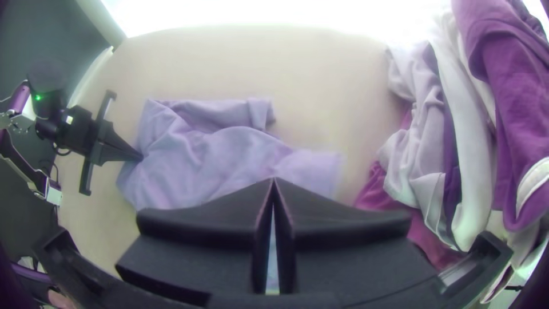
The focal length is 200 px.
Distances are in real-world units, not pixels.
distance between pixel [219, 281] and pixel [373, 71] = 30.1 centimeters
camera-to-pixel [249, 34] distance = 36.4 centimeters
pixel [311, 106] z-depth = 25.3 centimeters
